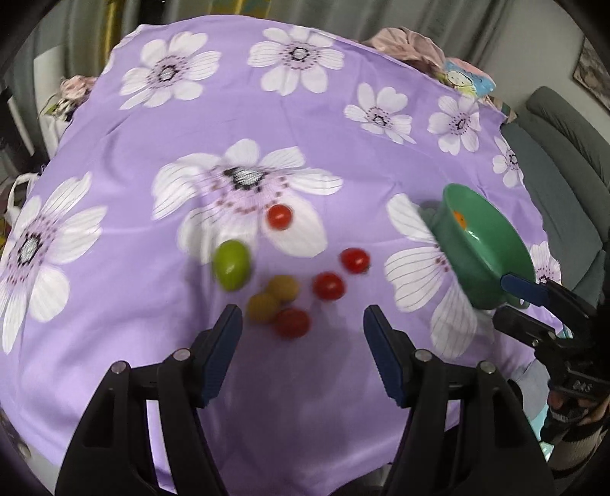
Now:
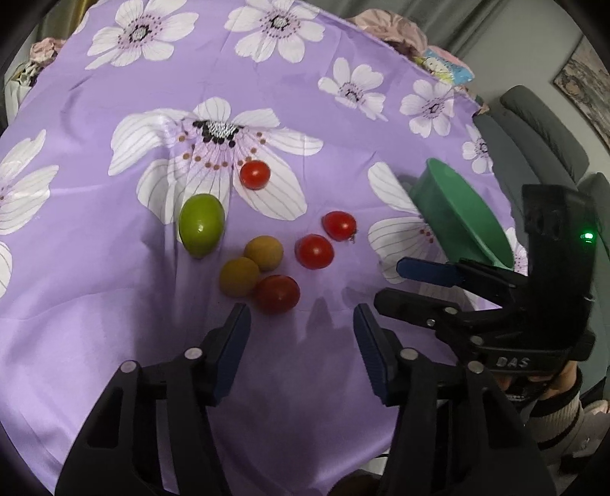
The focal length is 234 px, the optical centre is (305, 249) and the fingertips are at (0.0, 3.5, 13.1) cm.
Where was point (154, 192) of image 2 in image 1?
[192, 237]
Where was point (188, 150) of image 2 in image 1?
[221, 197]
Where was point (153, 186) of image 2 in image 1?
[191, 232]
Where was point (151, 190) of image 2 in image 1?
[190, 235]
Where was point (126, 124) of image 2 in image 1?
[164, 174]
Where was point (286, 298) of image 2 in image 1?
[301, 325]
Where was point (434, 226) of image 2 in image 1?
[449, 254]
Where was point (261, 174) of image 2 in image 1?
[285, 217]
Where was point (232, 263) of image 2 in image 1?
[256, 297]
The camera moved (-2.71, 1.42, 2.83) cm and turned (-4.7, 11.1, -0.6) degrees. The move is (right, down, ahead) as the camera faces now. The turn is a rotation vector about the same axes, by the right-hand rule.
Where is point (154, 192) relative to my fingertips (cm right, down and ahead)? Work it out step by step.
Match in image 1: (192, 237)
Lens distortion: too large to triangulate
Depth ≈ 12.9 cm
Right of the camera ≈ -10.1 cm
Down from the camera ≈ -3.8 cm
From the fingertips = (right, down, depth) − fingertips = (-10.1, -3.8, 12.9) − (0.0, 3.5, 13.1) = (-10.1, -7.3, -0.2) cm
Would the fingertips close on that exact spot? no
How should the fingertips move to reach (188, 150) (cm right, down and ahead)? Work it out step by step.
Match in image 1: (221, 197)
Lens distortion: too large to triangulate
Depth ≈ 17.6 cm
Right of the camera ≈ -10.4 cm
Down from the camera ≈ -8.9 cm
From the fingertips = (right, down, depth) − fingertips = (-10.4, -8.9, 17.6) − (0.0, 3.5, 13.1) = (-10.4, -12.4, 4.5) cm
Would the fingertips close on that exact spot? no
